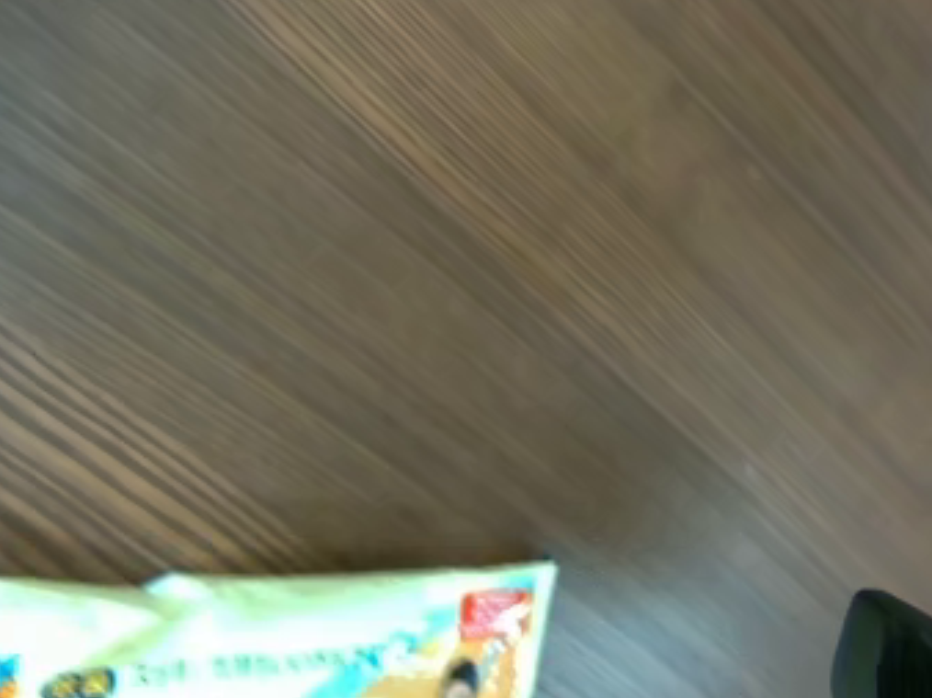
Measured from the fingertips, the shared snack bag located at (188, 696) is 20 cm away.
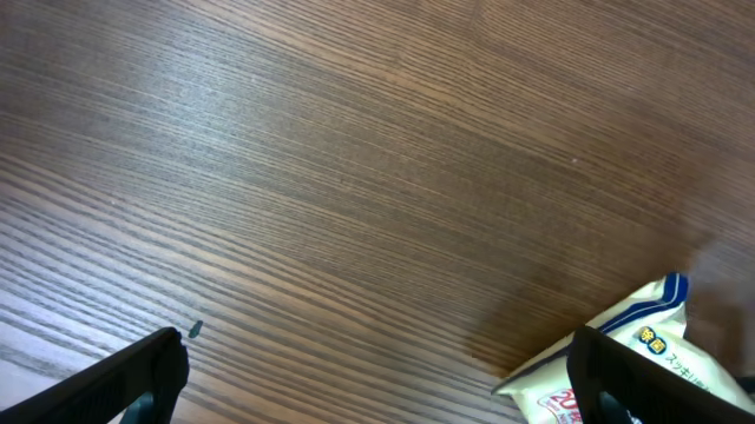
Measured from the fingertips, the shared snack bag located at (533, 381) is 17 cm away.
